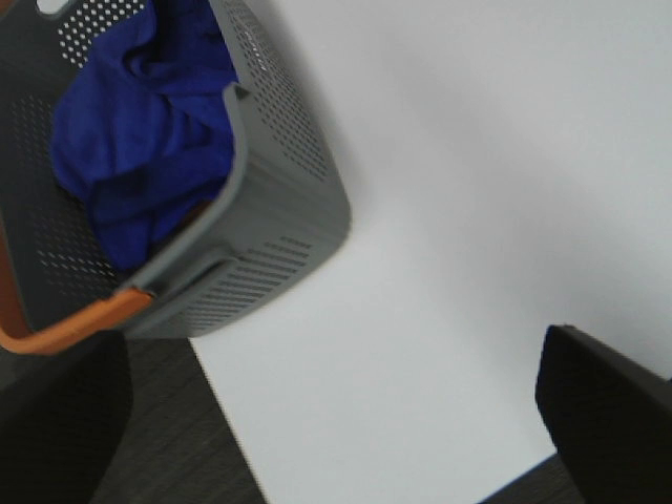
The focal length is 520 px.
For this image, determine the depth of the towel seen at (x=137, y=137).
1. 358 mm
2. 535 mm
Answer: 2.
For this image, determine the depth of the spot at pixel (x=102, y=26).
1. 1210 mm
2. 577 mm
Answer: 2.
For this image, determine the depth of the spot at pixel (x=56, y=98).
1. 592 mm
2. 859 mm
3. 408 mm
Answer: 1.
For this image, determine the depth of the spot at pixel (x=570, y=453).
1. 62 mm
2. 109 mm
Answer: 2.
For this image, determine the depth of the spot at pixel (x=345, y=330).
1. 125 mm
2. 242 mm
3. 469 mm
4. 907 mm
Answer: 3.
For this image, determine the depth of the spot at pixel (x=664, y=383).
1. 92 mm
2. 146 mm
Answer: 1.
